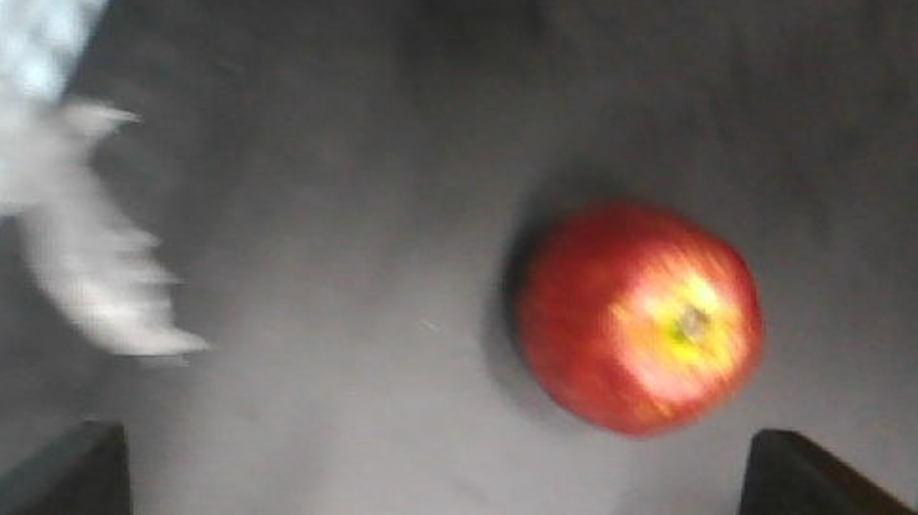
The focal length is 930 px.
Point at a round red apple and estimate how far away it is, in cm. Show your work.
Location: (640, 324)
Edge pixels: (535, 252), (738, 387)
Size in pixels = √((738 − 535)² + (387 − 252)²) = 244 px
Actual size ≈ 7.9 cm
Distance = focal length × actual size ÷ size in pixels = 930 × 7.9 ÷ 244 = 30.1 cm
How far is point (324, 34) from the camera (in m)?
0.343
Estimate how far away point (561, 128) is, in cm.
36.2
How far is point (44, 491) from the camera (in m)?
0.095
